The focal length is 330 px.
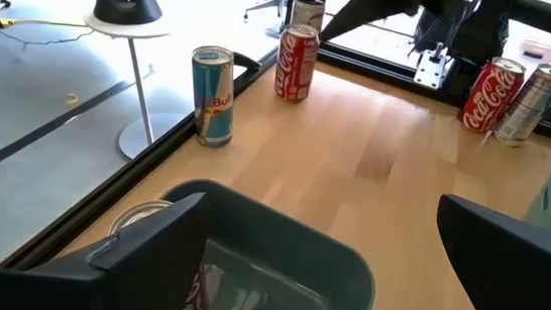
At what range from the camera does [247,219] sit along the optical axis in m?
0.33

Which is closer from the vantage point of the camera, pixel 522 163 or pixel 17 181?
pixel 522 163

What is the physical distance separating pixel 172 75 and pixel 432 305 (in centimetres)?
212.8

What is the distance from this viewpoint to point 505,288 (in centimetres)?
7.5

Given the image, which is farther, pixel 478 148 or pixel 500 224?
pixel 478 148

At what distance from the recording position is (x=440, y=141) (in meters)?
0.55

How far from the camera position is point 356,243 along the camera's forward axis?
0.39 meters

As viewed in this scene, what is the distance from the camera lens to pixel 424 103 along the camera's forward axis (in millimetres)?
638

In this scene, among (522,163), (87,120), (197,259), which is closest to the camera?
(197,259)

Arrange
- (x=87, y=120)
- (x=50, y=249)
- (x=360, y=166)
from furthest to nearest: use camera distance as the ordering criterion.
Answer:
(x=87, y=120)
(x=360, y=166)
(x=50, y=249)

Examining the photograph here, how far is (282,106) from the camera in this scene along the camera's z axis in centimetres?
57.6

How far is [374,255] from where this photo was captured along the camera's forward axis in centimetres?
37.5

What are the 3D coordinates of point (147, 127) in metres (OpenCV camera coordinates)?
(-0.620, -0.133, 1.603)

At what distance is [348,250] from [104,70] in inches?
90.61

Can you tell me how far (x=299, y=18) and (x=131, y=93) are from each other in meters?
1.71

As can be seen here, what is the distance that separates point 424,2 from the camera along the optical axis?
242 millimetres

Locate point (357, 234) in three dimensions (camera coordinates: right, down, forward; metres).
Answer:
(0.100, 0.097, 0.395)

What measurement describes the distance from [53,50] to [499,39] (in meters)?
2.62

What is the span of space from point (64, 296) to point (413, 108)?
65.1cm

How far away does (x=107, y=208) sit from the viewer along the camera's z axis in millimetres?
382

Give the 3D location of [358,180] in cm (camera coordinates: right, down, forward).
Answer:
(11.9, 3.6, 46.3)

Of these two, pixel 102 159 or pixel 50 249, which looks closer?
pixel 50 249

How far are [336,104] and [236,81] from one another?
18.8cm
